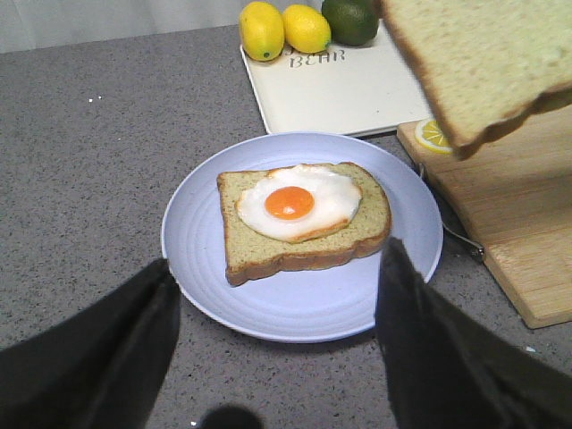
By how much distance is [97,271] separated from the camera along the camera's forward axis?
1.199 feet

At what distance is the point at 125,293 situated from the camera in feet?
0.297

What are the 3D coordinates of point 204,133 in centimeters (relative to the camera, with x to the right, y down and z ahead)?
(-9.5, -7.0, 50.3)

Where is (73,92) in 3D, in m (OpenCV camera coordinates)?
(-0.281, -0.135, 0.583)

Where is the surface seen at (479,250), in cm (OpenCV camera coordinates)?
(15.3, 4.4, 34.9)

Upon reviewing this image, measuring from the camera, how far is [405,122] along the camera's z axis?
1.547 ft

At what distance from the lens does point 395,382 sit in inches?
3.99

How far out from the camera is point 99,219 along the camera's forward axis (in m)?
0.410

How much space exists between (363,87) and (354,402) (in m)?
0.387

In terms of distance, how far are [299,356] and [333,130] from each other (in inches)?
10.46

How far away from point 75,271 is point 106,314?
320 millimetres

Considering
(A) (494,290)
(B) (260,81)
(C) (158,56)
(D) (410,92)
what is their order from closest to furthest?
(A) (494,290)
(D) (410,92)
(B) (260,81)
(C) (158,56)

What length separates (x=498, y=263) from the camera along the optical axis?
0.335 metres

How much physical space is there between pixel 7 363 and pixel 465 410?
74 mm

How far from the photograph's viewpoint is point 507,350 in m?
0.075

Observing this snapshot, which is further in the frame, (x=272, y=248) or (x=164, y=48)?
(x=164, y=48)

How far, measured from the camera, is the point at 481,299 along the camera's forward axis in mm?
331

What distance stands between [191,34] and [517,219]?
555 millimetres

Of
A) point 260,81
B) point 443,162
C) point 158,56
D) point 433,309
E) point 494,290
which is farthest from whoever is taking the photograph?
point 158,56

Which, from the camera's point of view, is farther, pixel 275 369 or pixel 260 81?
pixel 260 81

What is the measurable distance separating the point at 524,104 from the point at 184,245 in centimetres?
26.5

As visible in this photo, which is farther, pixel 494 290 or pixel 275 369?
pixel 494 290

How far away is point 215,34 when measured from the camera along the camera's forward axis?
27.53 inches
